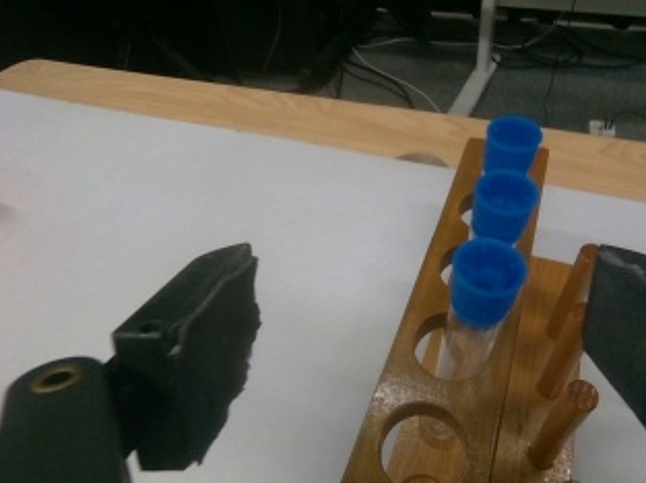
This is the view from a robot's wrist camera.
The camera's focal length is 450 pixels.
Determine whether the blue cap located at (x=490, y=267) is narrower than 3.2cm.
Yes.
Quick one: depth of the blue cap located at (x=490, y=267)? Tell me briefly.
Relative to the camera, the blue cap located at (x=490, y=267) sits at a depth of 10.4cm.
